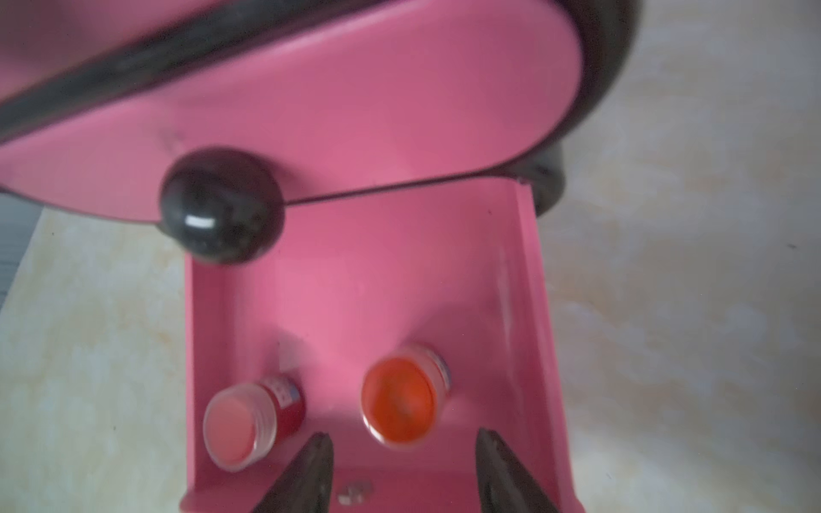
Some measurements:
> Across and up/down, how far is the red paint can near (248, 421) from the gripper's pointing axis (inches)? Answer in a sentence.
To center the red paint can near (248, 421) on the tool axis, the gripper moves 2.7 in to the left and 0.9 in down.
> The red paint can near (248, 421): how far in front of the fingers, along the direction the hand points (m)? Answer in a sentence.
The red paint can near (248, 421) lies ahead of the gripper tips, along the gripper axis, by 0.022 m.
